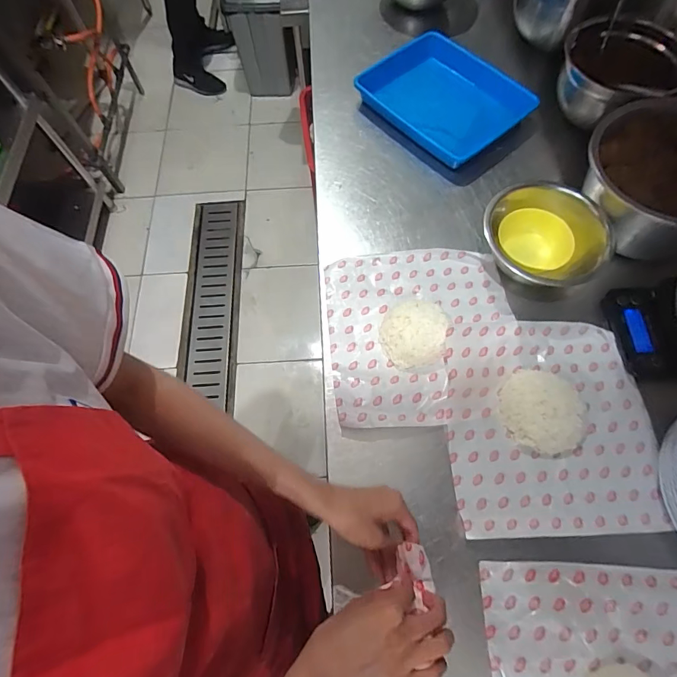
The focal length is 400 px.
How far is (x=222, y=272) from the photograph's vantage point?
63.20 inches

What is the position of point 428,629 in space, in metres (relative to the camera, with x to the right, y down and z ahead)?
(0.081, 0.262, 0.361)

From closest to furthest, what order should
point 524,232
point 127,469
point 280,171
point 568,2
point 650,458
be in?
point 127,469 → point 650,458 → point 524,232 → point 568,2 → point 280,171

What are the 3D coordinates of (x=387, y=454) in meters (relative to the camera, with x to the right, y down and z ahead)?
(0.061, 0.145, 0.501)

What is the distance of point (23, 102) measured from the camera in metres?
1.28

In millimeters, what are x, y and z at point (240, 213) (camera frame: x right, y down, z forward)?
(-418, -535, 1714)

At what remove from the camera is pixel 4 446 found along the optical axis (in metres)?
0.17

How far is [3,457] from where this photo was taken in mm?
170

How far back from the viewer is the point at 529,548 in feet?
1.48

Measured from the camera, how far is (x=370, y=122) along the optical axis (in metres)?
0.72

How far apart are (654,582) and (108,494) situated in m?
0.55

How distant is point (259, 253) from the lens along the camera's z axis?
1.63m

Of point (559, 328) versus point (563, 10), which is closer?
point (559, 328)

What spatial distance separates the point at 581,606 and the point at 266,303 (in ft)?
4.28

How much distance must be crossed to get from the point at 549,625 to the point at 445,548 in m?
0.12

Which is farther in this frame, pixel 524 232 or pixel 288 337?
pixel 288 337

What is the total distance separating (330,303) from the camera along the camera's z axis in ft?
1.89

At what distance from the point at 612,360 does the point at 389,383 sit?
30.2 centimetres

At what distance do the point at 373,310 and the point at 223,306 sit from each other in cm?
109.6

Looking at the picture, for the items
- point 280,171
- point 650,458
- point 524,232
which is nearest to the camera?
point 650,458

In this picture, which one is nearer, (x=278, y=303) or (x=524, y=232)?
(x=524, y=232)

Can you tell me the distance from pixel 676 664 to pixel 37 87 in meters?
1.96

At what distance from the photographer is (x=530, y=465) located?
1.604ft
